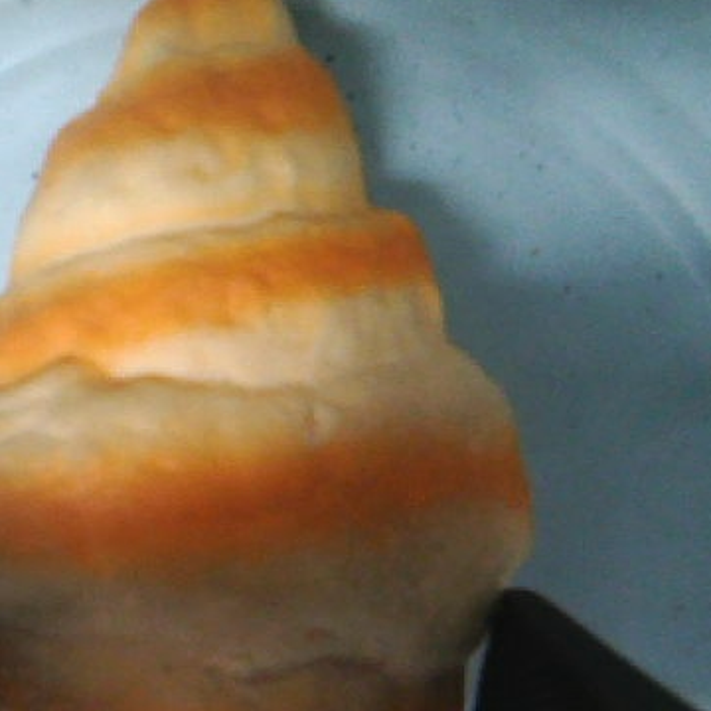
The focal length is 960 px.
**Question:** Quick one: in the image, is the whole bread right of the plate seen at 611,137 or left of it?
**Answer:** Left

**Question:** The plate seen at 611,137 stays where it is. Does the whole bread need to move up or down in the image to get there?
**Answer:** Up

